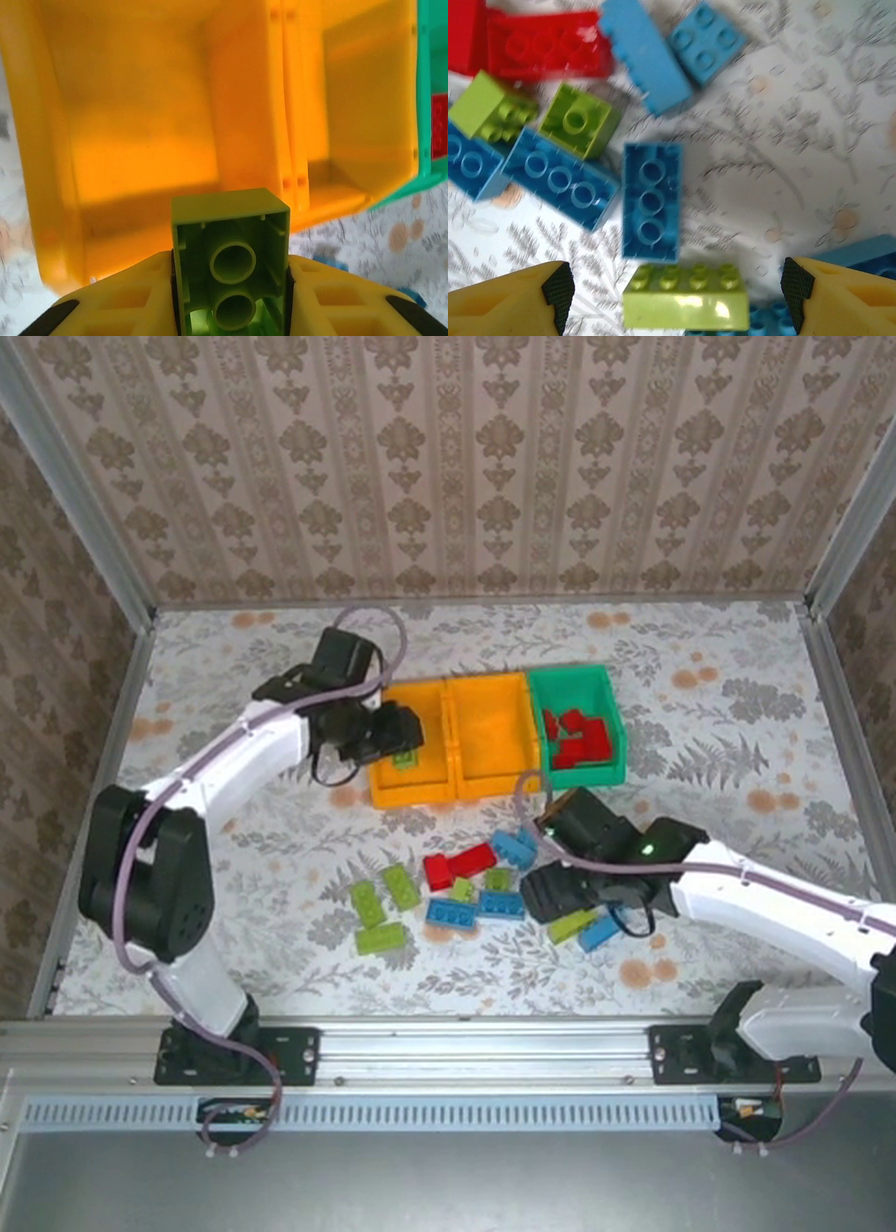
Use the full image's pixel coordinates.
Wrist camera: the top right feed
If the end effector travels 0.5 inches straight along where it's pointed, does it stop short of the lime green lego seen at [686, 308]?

Yes

